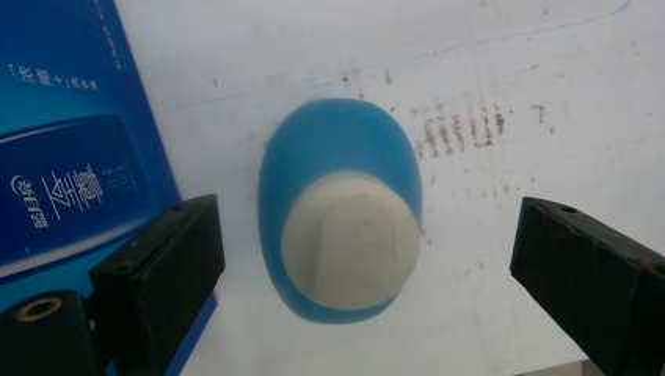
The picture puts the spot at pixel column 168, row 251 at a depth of 7.1cm.
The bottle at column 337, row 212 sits 6.3cm from the camera.
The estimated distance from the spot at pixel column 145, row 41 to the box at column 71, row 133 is 10.6cm.
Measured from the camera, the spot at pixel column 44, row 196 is 13.1cm away.
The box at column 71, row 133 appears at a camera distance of 15.3cm.
